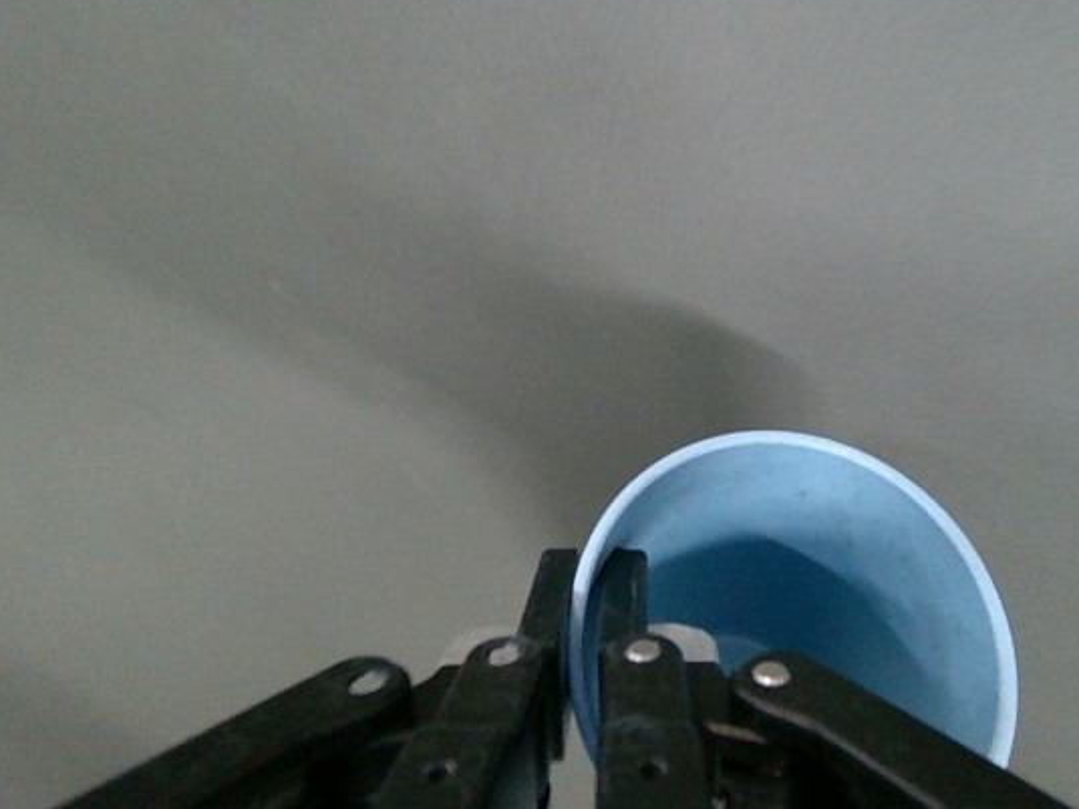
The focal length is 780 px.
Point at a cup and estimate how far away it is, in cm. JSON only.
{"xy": [792, 542], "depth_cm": 17.4}
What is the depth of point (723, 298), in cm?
20.8
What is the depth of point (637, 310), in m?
0.216
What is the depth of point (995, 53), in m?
0.170
